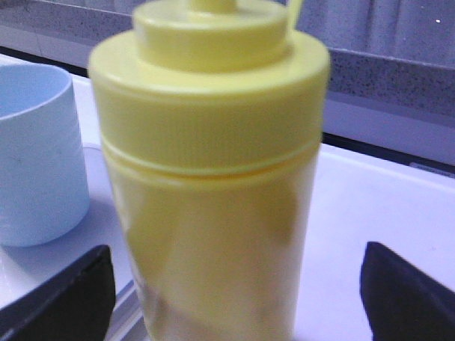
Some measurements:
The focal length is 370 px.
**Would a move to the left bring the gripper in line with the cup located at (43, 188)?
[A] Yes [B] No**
A

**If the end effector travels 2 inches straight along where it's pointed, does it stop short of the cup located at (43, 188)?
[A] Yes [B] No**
A

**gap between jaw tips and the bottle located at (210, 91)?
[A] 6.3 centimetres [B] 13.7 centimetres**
A

